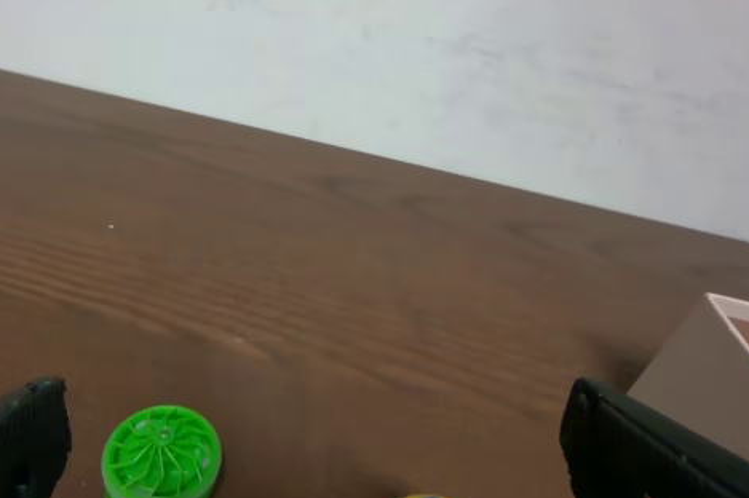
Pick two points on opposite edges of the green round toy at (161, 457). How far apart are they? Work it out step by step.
Real span ≈ 5.1 cm
Endpoints: (103, 457), (221, 457)
Span in the image = 221 − 103 = 118 px
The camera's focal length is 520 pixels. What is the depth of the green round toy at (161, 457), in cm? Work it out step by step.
Depth = focal length × real span ÷ span in the image = 520 × 5.1 ÷ 118 = 22.5 cm
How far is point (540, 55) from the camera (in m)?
0.537
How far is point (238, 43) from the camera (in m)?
0.572
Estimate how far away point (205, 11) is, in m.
0.560
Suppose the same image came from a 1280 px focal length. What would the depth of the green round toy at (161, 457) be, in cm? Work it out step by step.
Depth = focal length × real span ÷ span in the image = 1280 × 5.1 ÷ 118 = 55.3 cm
